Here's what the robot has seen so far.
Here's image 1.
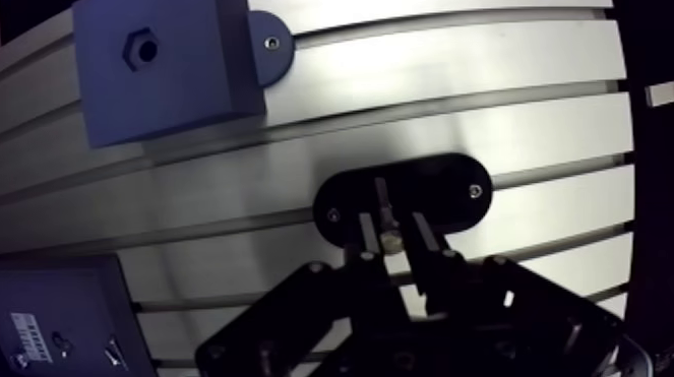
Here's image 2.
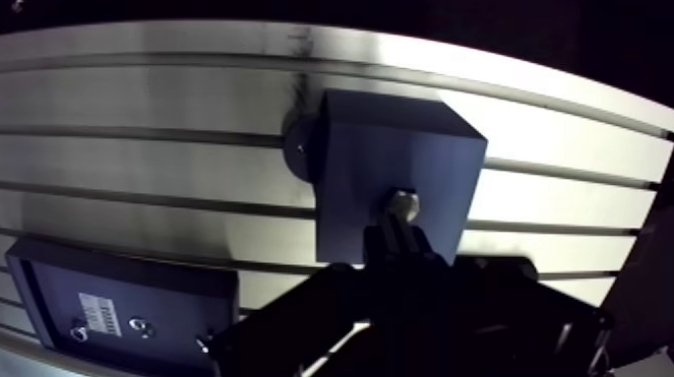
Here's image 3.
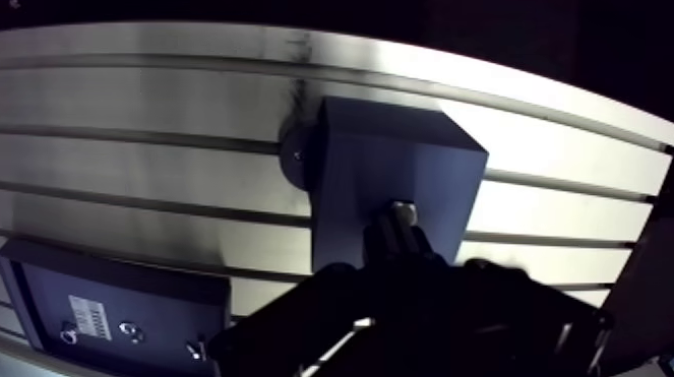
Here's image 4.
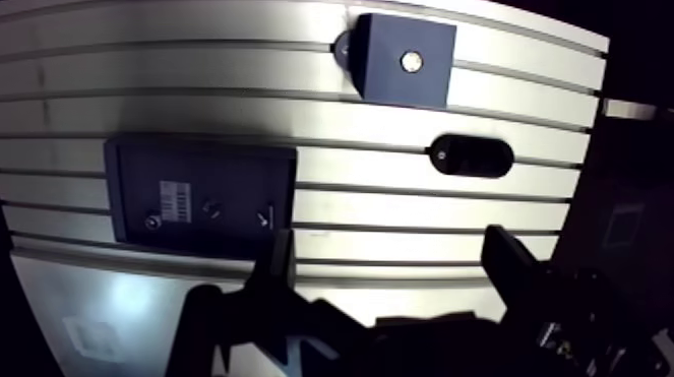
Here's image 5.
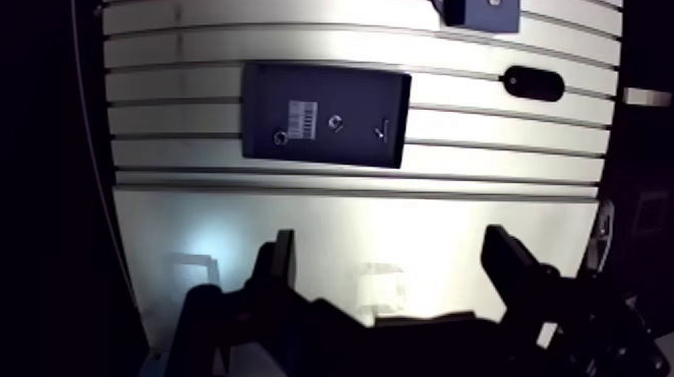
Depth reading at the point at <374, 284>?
59.6 cm

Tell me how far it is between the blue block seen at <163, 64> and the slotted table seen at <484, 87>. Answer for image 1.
17.1 cm

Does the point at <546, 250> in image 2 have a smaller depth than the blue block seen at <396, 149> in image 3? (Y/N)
N

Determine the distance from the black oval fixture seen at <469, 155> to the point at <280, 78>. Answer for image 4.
21.4 cm

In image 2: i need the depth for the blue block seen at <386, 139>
17.0 cm

